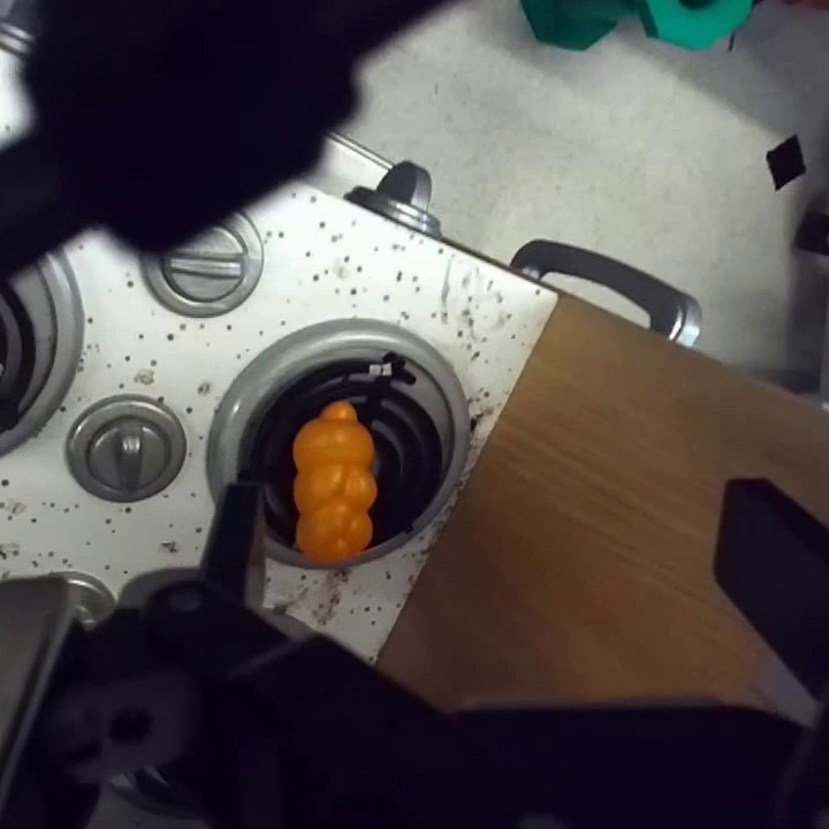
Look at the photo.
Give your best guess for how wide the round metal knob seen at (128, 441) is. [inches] 2 inches wide.
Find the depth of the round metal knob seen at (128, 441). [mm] Roughly 377 millimetres from the viewpoint.
